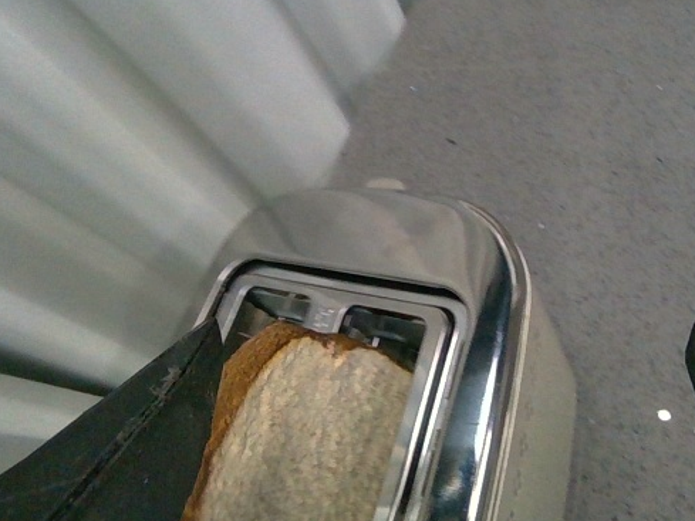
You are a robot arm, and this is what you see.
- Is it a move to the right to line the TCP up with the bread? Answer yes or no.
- no
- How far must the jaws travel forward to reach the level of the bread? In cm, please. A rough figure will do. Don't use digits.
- seven centimetres
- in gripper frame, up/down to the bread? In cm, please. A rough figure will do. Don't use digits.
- ten centimetres down
